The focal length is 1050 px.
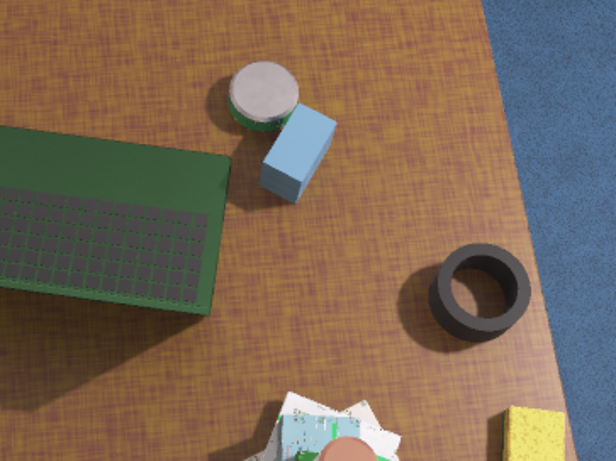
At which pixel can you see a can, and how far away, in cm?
(263, 95), 128.7 cm

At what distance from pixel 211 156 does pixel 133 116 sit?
0.114m

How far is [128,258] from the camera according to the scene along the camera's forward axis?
1.213 metres

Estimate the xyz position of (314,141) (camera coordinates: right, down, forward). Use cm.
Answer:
(0.7, -10.4, 123.7)

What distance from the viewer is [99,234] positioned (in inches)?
47.99

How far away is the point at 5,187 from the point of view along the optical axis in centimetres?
122.7

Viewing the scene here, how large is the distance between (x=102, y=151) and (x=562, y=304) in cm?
128.1

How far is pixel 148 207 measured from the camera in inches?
48.78

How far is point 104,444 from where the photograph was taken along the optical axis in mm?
1143

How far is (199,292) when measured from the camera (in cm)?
120.9

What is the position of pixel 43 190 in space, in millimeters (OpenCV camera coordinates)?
(-316, -48, 1232)

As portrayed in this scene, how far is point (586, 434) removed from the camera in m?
2.153

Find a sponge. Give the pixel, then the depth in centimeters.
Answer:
(532,453), 117.3 centimeters

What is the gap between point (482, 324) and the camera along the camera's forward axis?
1.198m

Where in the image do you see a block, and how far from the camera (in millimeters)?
(297,153), 1229 millimeters
